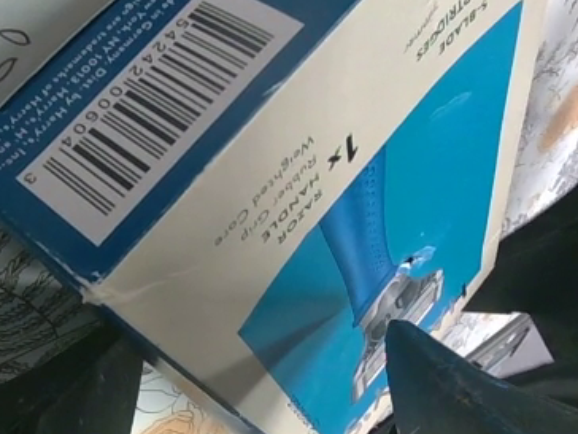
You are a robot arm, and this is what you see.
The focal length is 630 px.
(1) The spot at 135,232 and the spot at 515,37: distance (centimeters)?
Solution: The distance is about 10.1 cm.
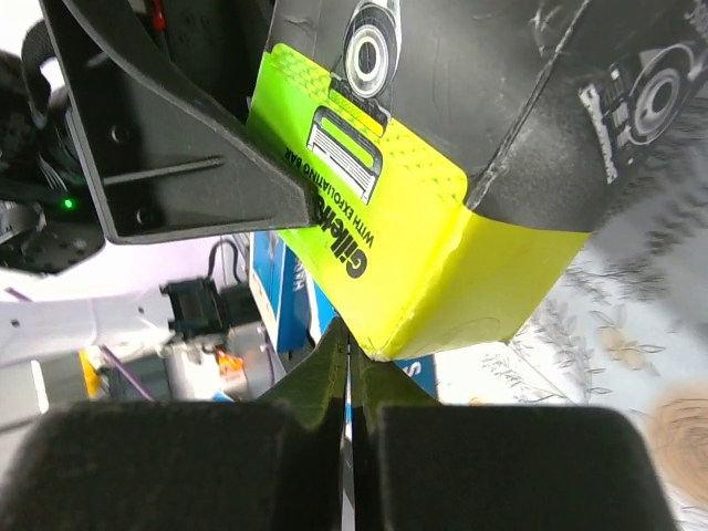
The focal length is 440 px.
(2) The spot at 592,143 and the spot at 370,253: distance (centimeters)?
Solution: The distance is about 5.2 cm.
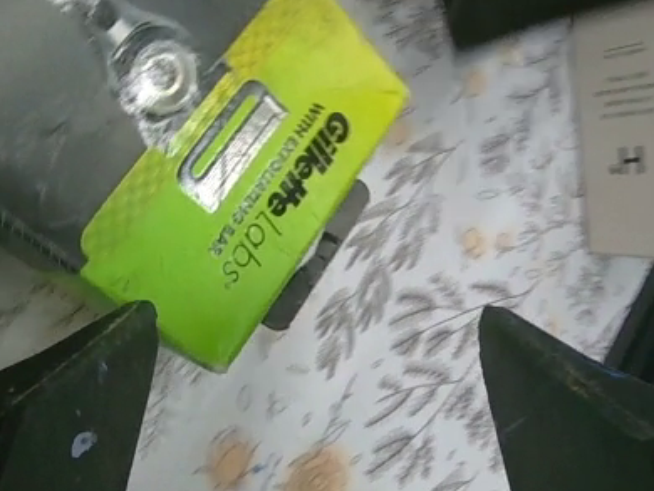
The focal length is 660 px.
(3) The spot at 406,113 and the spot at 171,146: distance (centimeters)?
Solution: The distance is about 13.0 cm.
